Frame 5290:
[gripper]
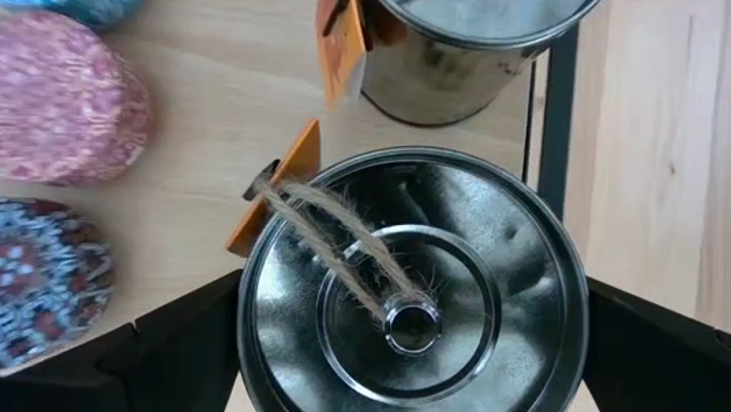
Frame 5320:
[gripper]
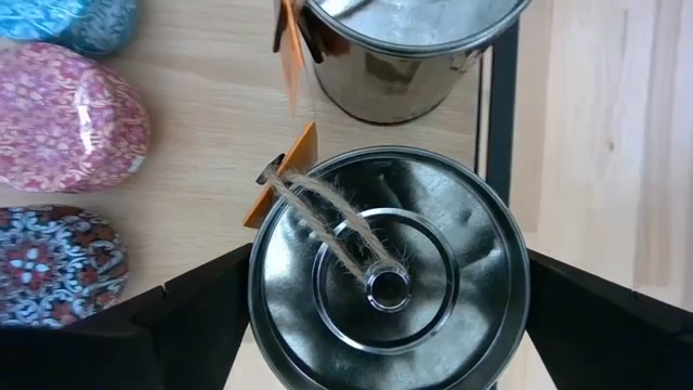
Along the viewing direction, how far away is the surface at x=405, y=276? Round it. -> 9 cm
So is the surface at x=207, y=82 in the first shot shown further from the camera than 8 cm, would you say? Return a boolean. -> true
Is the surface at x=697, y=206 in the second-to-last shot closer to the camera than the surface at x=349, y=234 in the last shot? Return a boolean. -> false
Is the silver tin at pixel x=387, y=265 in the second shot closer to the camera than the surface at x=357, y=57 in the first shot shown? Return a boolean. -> true
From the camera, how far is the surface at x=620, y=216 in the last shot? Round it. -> 33 cm
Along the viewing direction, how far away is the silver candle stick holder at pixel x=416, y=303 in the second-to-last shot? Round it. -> 9 cm
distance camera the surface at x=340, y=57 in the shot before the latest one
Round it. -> 13 cm
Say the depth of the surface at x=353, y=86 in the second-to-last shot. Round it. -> 14 cm
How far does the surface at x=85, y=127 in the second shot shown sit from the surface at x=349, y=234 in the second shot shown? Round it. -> 13 cm
